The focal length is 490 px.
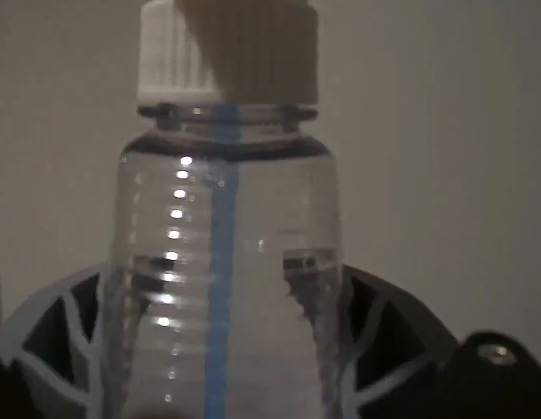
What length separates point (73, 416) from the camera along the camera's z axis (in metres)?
0.08

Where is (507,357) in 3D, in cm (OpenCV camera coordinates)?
(3.9, 2.5, 8.2)

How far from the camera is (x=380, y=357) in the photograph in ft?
0.32

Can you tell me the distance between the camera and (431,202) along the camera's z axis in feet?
1.14

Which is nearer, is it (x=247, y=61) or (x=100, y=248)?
(x=247, y=61)

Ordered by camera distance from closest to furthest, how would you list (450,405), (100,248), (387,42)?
(450,405)
(387,42)
(100,248)

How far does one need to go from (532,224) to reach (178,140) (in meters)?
0.32

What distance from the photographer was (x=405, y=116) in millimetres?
346

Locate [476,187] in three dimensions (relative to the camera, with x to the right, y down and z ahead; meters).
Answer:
(0.144, -0.013, 0.342)

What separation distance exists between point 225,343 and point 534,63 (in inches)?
13.31

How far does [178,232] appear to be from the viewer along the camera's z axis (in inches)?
3.35

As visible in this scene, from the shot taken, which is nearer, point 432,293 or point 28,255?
point 432,293

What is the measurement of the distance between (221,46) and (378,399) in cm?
6.4

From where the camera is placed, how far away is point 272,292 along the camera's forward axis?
3.44 inches

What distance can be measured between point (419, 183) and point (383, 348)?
0.875 ft

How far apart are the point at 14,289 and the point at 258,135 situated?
0.70 meters

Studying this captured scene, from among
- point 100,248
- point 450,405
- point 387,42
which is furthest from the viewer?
point 100,248

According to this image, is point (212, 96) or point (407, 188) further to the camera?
point (407, 188)

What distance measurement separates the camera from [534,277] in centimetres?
34.0

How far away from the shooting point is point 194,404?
8.7 cm

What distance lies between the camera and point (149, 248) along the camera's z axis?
87 mm

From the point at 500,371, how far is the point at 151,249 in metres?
0.06

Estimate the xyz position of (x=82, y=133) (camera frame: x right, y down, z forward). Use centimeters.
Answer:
(-25.7, -9.8, 64.3)
